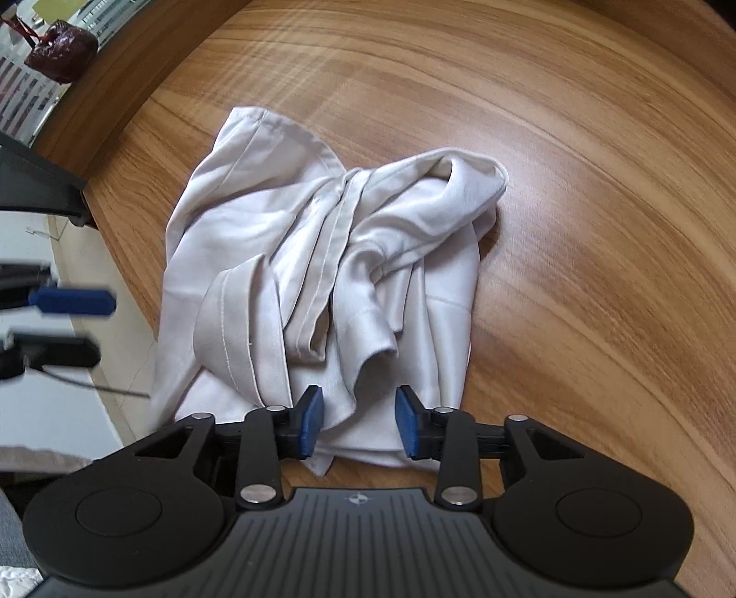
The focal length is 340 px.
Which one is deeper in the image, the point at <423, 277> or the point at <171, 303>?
I'd go with the point at <171, 303>.
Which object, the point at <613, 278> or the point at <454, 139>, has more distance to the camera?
The point at <454, 139>, I'd say.
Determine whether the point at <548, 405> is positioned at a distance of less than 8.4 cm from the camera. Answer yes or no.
No
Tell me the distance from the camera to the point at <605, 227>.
It's about 17.6 cm away.
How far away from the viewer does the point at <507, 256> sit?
About 19.2 cm.
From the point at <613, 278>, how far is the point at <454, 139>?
Somewhere around 14.4 cm.
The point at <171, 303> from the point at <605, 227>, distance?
The distance is about 28.4 cm.
